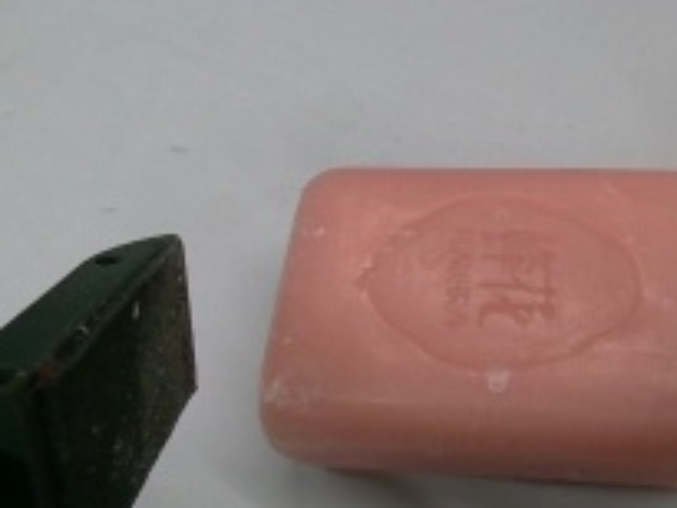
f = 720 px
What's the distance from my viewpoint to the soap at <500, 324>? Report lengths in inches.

4.4 in

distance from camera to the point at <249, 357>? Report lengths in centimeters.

14.9 cm

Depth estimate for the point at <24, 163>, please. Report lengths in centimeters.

19.3 cm

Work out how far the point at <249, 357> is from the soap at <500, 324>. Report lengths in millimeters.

59 mm

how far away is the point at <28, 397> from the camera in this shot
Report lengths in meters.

0.066 m

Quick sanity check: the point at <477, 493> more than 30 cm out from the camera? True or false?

False

